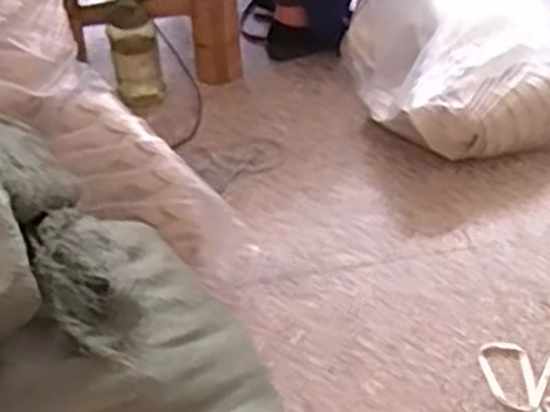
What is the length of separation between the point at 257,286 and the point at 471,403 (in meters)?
0.350

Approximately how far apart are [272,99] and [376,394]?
0.691m

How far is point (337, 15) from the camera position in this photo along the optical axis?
1678 mm

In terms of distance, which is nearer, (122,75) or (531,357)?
(531,357)

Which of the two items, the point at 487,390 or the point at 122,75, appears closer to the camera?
the point at 487,390

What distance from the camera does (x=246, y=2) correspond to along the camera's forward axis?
1882 mm

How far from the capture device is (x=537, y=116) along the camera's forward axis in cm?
142.6

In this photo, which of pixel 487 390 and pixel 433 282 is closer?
pixel 487 390

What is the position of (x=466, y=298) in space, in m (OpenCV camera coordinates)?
(0.282, 0.136, 1.230)

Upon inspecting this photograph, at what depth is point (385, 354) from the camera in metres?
1.161

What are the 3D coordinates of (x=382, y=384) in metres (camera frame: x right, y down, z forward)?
(0.145, 0.237, 1.122)

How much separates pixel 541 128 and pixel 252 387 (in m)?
0.791

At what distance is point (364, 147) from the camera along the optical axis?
1.503 m

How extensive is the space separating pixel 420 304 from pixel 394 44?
55.2cm

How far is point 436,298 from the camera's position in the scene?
4.049ft

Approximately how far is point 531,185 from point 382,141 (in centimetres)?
27.3

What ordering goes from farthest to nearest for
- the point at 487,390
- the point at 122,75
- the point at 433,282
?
the point at 122,75 > the point at 433,282 > the point at 487,390

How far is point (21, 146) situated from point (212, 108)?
0.800 m

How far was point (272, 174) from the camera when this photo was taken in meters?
1.450

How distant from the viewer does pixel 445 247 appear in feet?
4.307

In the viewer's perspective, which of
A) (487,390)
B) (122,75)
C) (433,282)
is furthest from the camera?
(122,75)

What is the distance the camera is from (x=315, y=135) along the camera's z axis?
1534 mm

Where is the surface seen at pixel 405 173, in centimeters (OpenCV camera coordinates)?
(22.5, -5.6, 145.5)
